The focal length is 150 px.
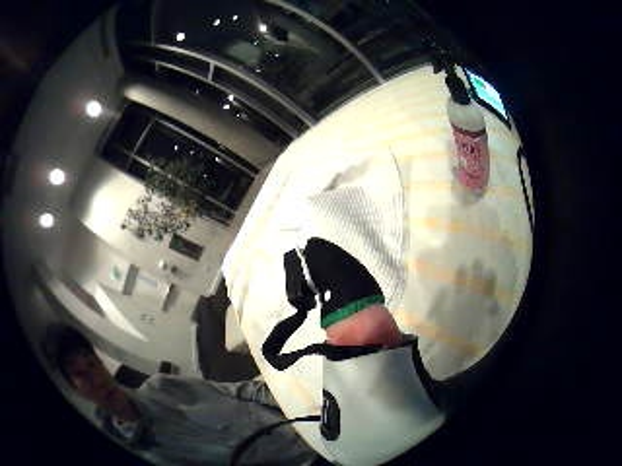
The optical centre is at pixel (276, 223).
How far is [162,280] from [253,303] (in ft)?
10.235

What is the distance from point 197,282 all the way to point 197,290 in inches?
7.74

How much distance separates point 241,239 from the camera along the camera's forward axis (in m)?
0.828

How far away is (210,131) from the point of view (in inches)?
80.30

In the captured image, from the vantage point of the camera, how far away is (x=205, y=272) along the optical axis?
2739 millimetres

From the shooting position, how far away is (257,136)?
232.1cm

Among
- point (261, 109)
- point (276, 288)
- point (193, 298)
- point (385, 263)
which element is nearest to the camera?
point (385, 263)

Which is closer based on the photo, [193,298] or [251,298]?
[251,298]

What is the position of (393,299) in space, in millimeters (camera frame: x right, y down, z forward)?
(151, 99, 147)

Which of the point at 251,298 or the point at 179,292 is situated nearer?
the point at 251,298

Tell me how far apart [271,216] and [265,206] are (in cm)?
14.0

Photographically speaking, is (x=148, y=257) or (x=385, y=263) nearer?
(x=385, y=263)

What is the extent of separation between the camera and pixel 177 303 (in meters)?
2.631

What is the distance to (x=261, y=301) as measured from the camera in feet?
1.301

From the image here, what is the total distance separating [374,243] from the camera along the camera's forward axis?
0.655ft

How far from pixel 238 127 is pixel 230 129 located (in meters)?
0.132

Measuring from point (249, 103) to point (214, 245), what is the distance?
2.546m

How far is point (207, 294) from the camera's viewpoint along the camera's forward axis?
2.827 m

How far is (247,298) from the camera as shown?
1.542 ft

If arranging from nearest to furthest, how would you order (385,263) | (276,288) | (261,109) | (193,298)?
(385,263), (276,288), (261,109), (193,298)

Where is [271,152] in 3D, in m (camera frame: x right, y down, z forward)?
(-0.083, -1.244, 2.493)

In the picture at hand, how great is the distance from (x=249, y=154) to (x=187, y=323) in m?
3.736

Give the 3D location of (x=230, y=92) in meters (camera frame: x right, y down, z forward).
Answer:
(-0.701, -2.020, 1.778)
